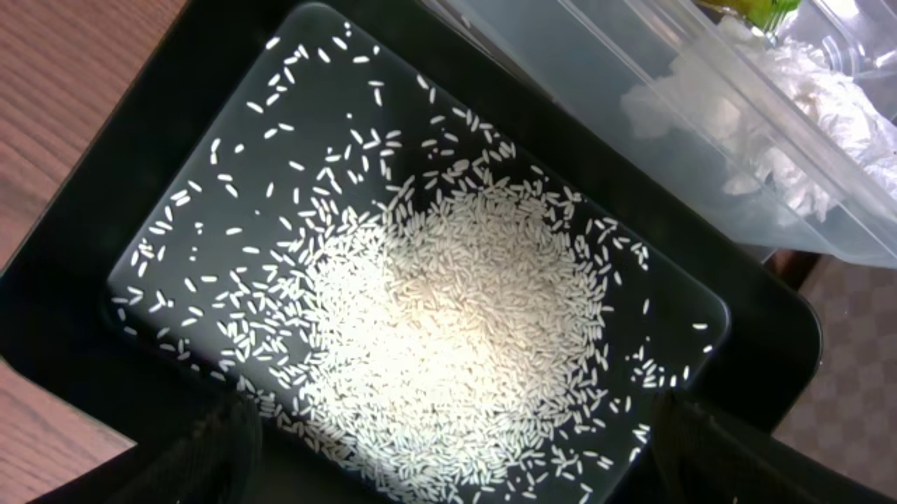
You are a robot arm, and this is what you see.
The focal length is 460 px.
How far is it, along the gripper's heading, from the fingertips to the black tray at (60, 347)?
~6.7 centimetres

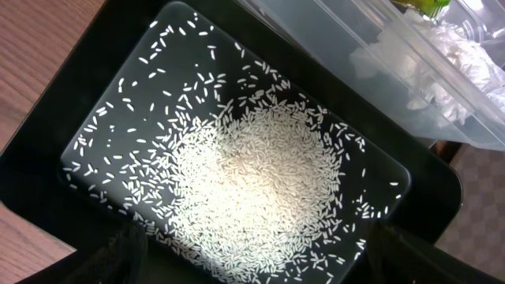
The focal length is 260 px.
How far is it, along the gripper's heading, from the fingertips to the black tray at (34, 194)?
~6.8 centimetres

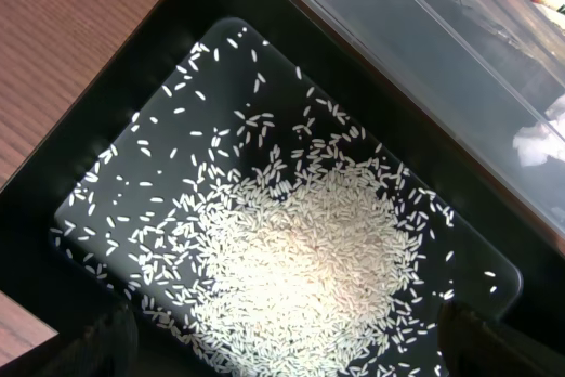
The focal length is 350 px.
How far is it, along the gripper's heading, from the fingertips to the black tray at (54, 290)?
~7.6 centimetres

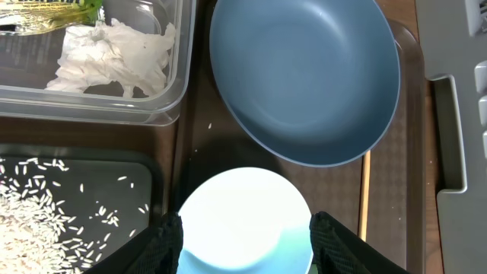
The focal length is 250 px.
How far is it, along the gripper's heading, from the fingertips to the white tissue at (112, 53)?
~11.4 centimetres

